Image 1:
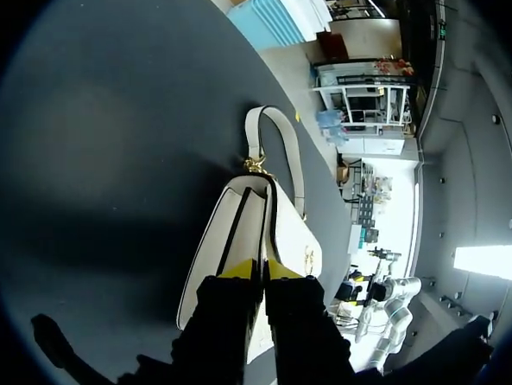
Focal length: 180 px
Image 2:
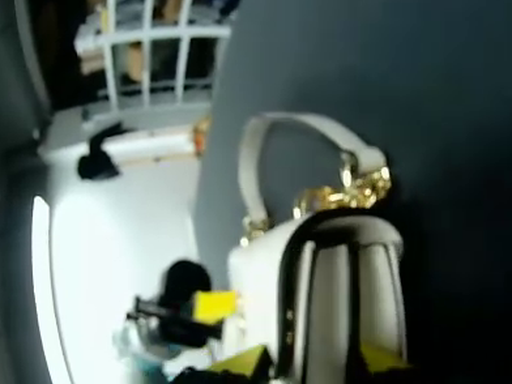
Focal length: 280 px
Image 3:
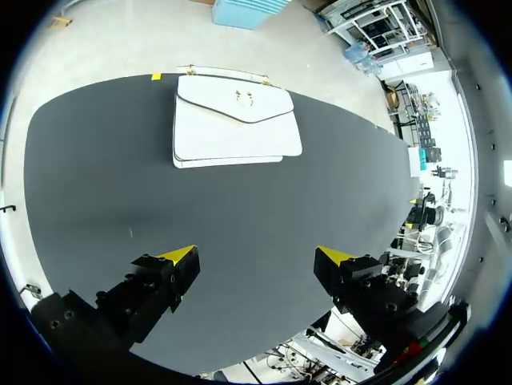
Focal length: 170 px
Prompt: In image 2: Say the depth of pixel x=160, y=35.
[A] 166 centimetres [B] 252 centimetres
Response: B

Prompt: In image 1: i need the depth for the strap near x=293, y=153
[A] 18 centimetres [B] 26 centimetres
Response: B

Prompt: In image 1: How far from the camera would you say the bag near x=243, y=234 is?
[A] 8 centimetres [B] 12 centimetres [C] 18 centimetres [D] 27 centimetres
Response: B

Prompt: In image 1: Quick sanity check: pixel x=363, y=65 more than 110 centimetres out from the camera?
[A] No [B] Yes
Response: B

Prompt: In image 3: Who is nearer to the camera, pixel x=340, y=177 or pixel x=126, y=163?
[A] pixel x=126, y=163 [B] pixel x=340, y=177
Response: A

